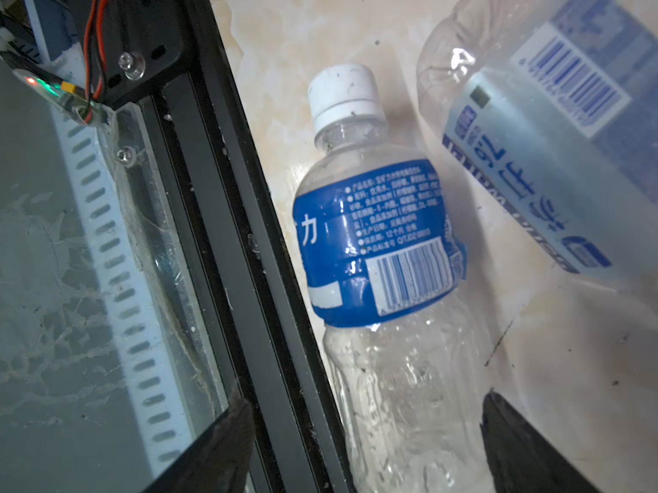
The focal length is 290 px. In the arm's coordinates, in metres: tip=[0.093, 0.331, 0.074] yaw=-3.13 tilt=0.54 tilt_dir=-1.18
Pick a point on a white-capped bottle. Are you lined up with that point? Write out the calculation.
White-capped bottle: pixel (381, 242)
Spot straight below the gripper: (388, 350)
Error right in the image ≈ 0.007 m (as if seen from straight overhead; perspective puts the point's pixel left of the landing spot)
Error up in the image ≈ 0.052 m
Image right, in the arm's axes = (cos(yaw), sin(yaw)) = (cos(-3.13), sin(-3.13)) = (-1.000, -0.012)
Image up, in the arm's axes = (-sin(yaw), cos(yaw)) = (0.012, -1.000)
Move = error right × image right + error up × image up = 0.007 × (-1.000, -0.012) + 0.052 × (0.012, -1.000) = (-0.006, -0.052) m
New position = tip + move = (0.093, 0.331) + (-0.006, -0.052) = (0.087, 0.279) m
Length of the move = √((-0.006)² + (-0.052)²) = 0.052 m
Lined up (within 0.02 m)? 0.052 ≥ 0.02, so no
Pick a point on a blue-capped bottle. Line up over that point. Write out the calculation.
Blue-capped bottle: pixel (592, 157)
Spot straight below the gripper: (388, 350)
Error right in the image ≈ 0.068 m
Error up in the image ≈ 0.074 m
Image right, in the arm's axes = (cos(yaw), sin(yaw)) = (cos(-3.13), sin(-3.13)) = (-1.000, -0.012)
Image up, in the arm's axes = (-sin(yaw), cos(yaw)) = (0.012, -1.000)
Move = error right × image right + error up × image up = 0.068 × (-1.000, -0.012) + 0.074 × (0.012, -1.000) = (-0.067, -0.075) m
New position = tip + move = (0.093, 0.331) + (-0.067, -0.075) = (0.026, 0.256) m
Length of the move = √((-0.067)² + (-0.075)²) = 0.101 m
Lined up before the move (within 0.02 m)? 0.101 ≥ 0.02, so no
